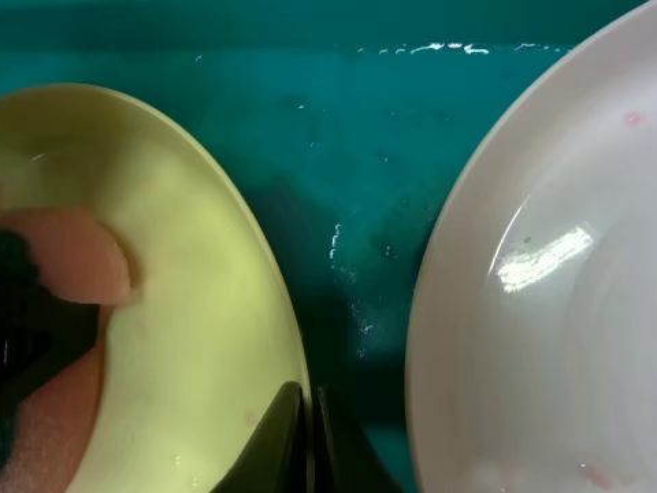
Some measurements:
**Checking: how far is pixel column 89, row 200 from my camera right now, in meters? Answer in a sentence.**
I'd estimate 0.128 metres.

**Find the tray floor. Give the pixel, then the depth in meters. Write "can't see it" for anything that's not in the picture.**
column 353, row 152, 0.133 metres

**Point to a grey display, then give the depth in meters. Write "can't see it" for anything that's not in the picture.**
can't see it

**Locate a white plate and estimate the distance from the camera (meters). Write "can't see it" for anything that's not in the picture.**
column 586, row 275, 0.111 metres

